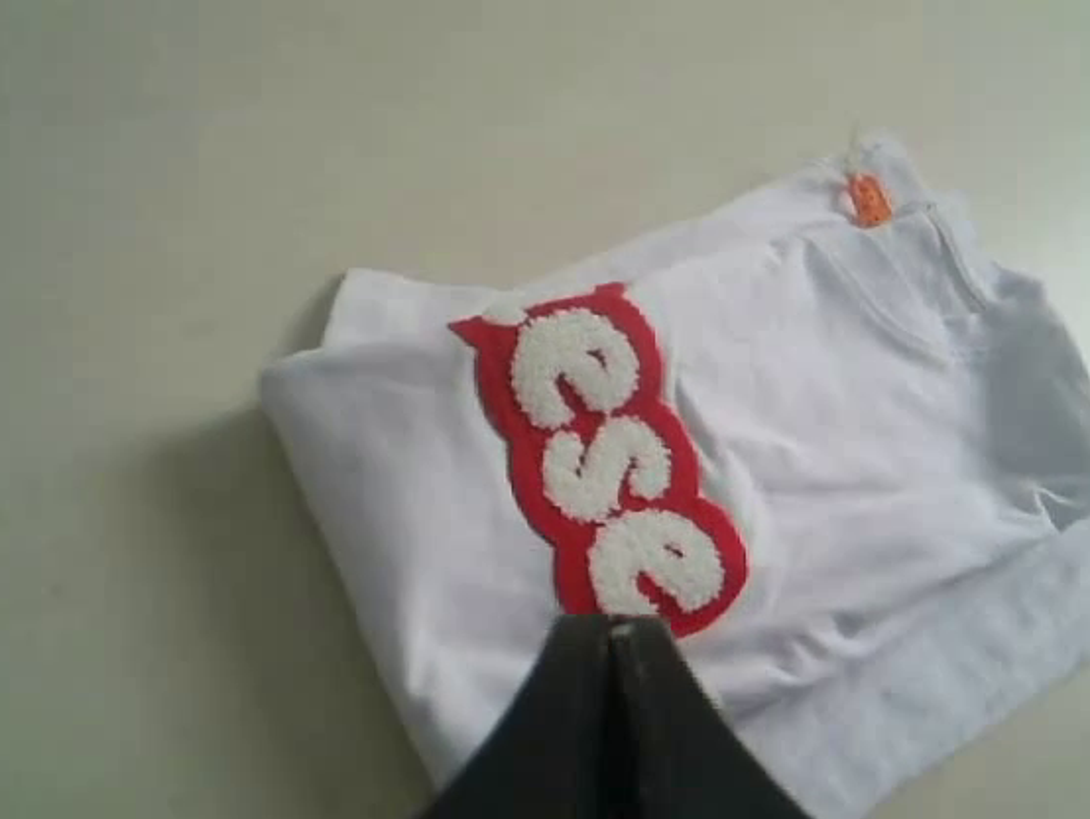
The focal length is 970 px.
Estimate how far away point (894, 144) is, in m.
0.483
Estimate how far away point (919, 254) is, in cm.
42.1
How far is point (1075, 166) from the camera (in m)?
0.515
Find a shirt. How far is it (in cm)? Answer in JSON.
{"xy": [864, 453], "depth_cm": 37.9}
